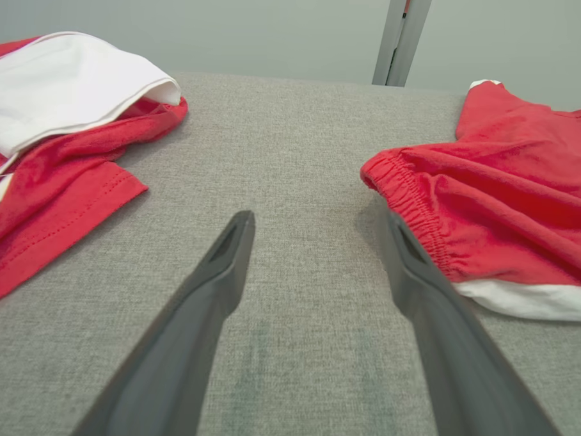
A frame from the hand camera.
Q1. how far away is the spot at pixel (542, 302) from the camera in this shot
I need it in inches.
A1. About 5.9 in

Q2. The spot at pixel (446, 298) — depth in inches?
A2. About 2.8 in

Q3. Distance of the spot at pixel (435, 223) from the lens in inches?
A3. About 5.9 in

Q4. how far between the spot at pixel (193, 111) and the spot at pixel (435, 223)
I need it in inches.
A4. About 9.0 in

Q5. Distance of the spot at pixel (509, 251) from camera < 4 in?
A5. No

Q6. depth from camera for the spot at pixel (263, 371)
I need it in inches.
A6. About 5.4 in

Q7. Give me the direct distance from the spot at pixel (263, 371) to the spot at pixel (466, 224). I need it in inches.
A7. About 4.7 in

